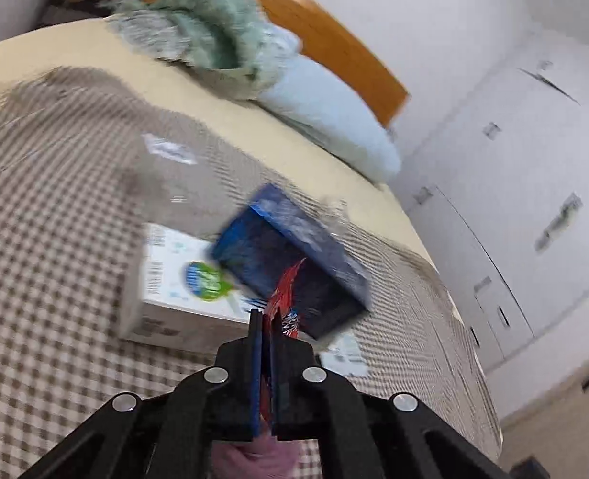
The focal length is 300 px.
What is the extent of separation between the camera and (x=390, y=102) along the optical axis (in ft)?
5.961

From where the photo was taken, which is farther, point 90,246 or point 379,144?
point 379,144

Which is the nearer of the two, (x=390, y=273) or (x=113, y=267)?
(x=113, y=267)

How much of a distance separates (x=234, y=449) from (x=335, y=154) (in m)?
1.246

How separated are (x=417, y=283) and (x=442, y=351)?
25.8 centimetres

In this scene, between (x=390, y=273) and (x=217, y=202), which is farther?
(x=390, y=273)

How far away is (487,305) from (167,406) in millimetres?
1740

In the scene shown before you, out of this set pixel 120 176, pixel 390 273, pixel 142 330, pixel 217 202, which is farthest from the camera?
pixel 390 273

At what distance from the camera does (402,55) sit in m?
1.646

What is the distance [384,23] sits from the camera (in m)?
1.475

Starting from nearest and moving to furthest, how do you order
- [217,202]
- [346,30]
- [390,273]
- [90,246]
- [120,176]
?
1. [90,246]
2. [120,176]
3. [217,202]
4. [390,273]
5. [346,30]

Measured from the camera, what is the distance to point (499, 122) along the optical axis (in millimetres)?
1633

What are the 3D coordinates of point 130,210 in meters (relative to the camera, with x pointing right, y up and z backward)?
(-0.183, 0.034, -0.293)

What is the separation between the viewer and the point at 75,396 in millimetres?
142

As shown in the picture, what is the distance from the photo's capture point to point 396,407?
6.5 cm

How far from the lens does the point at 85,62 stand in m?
0.426

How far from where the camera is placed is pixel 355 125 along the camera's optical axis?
1217 mm

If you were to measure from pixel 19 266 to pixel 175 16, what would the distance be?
880 millimetres

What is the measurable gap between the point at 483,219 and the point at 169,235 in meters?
1.861

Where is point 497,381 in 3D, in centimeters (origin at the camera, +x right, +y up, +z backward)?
(108.9, -71.7, -113.5)

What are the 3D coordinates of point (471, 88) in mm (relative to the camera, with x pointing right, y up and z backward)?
(1486, 1219, -1863)

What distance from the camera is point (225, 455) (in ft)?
0.522

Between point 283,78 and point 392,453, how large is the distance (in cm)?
115.0
